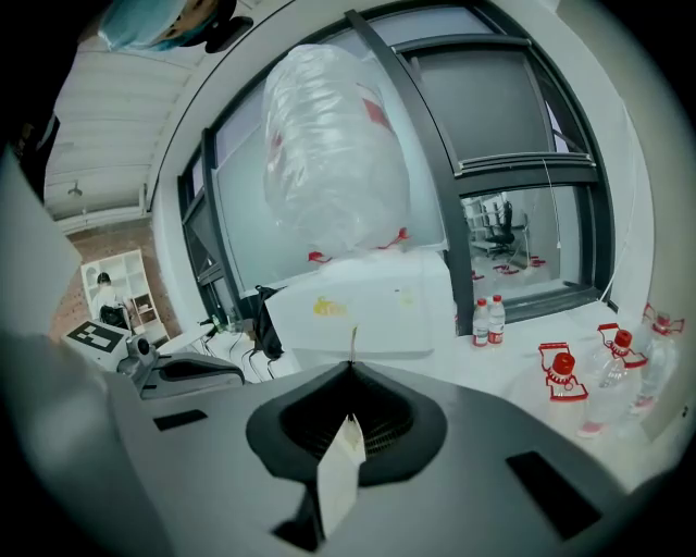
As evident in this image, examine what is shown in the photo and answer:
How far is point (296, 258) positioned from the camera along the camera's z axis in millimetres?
1099

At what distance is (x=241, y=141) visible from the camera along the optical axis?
103.5 centimetres

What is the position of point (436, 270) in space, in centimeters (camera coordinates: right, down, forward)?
(10.0, -1.1, 17.6)

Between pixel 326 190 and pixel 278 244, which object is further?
pixel 278 244

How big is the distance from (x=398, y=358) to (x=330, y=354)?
11.4cm

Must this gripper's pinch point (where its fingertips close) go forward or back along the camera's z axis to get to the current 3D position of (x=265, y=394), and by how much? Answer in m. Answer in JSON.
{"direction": "back", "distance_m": 0.044}

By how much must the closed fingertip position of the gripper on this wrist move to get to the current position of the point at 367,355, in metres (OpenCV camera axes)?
(0.032, 0.059, 0.122)

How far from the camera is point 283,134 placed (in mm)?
198

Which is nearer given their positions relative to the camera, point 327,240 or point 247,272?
point 327,240

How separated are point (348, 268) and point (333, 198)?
11.3cm

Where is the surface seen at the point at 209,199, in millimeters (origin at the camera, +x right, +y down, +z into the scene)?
(-1417, -808, 1254)

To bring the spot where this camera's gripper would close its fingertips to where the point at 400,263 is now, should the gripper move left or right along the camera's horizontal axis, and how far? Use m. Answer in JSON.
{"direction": "right", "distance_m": 0.079}

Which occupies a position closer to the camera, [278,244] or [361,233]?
[361,233]

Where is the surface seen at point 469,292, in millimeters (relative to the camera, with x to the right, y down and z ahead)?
(529, 55, 632)

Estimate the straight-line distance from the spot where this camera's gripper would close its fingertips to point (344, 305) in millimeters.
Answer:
111

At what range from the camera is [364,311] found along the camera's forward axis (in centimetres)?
20.6

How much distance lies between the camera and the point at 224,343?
144.4 cm

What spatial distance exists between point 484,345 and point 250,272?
67.56 inches

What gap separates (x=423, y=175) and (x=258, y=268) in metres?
1.362

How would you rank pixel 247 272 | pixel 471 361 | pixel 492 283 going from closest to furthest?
pixel 471 361
pixel 492 283
pixel 247 272

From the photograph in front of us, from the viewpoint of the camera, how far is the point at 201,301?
6.071 feet

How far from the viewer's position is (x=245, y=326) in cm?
140.4

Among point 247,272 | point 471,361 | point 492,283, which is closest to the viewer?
point 471,361

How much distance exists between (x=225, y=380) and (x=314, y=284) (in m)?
0.167

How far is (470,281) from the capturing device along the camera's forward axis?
62.0 cm

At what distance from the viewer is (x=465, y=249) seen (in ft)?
1.955

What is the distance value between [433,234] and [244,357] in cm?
157.0
